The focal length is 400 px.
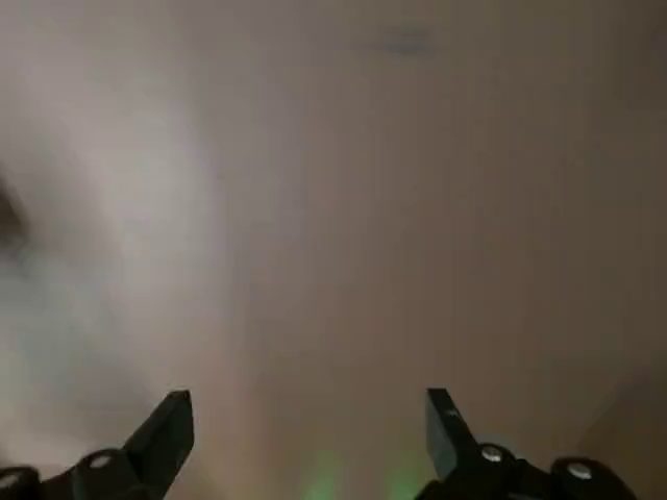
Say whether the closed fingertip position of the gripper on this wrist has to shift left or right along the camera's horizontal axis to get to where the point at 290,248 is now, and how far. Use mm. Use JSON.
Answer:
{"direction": "left", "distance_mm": 35}

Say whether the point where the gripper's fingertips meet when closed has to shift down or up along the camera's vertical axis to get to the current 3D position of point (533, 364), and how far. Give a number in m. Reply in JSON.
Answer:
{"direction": "down", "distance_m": 0.063}

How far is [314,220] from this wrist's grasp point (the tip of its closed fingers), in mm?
238

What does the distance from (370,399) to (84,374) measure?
39.8 cm

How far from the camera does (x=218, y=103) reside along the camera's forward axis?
0.338 meters

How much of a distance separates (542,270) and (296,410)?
0.340 meters

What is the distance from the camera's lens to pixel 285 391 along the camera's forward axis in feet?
1.654

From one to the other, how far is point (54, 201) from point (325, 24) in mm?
331

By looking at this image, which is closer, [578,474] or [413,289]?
[578,474]

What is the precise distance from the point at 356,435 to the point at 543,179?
1.263 ft

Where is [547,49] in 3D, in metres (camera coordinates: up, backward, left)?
(0.142, -0.281, -0.149)

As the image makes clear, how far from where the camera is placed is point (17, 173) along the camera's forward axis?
0.408m

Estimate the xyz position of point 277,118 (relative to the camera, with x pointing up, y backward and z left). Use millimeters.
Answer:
(111, -336, 48)

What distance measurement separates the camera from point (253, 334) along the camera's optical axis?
464mm

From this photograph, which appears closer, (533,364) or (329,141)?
(329,141)

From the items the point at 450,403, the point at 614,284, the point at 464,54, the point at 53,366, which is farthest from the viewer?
the point at 53,366

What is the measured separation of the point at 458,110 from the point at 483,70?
3.2 centimetres

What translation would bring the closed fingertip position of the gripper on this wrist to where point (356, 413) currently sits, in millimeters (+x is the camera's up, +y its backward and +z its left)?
(-147, -346, -36)

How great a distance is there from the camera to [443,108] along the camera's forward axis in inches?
12.25

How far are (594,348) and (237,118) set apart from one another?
0.404m

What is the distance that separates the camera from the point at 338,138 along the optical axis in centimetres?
33.6

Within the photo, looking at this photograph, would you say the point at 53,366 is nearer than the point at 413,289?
No

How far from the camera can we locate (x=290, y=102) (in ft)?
1.076

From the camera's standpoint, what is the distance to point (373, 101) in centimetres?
31.7

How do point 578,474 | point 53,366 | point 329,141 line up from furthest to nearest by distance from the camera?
point 53,366, point 329,141, point 578,474

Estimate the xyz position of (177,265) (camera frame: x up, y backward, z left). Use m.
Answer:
(-0.014, -0.432, 0.168)

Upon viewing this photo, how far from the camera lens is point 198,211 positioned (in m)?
0.394
